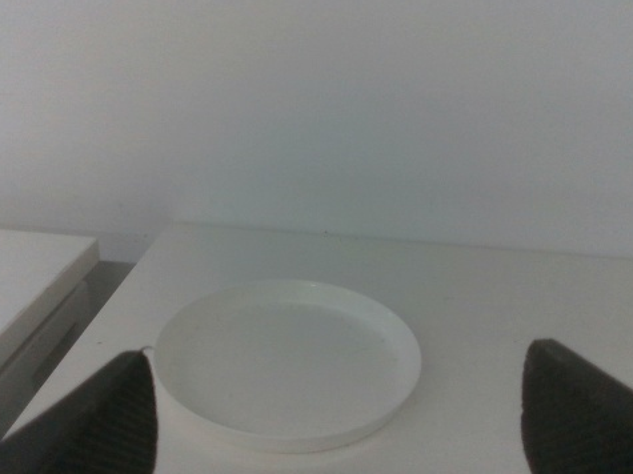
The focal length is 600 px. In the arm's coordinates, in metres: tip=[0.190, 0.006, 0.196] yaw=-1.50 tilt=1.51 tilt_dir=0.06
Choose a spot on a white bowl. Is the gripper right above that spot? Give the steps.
White bowl: at (287, 361)
Spot straight below the gripper: below the picture
Offset right in the picture ≈ -0.013 m
Offset up in the picture ≈ 0.260 m
Picture right, in the arm's axes = (cos(yaw), sin(yaw)) = (cos(-1.50), sin(-1.50)) = (0.071, -0.997)
Picture up, in the arm's axes = (-sin(yaw), cos(yaw)) = (0.997, 0.071)
Move = offset right × picture right + offset up × picture up = -0.013 × (0.071, -0.997) + 0.260 × (0.997, 0.071) = (0.258, 0.031) m
Target = tip + move = (0.190, 0.006) + (0.258, 0.031) = (0.448, 0.037) m
Distance to move = √(0.258² + 0.031²) = 0.260 m
Lined up (within 0.02 m)? 0.260 ≥ 0.02, so no
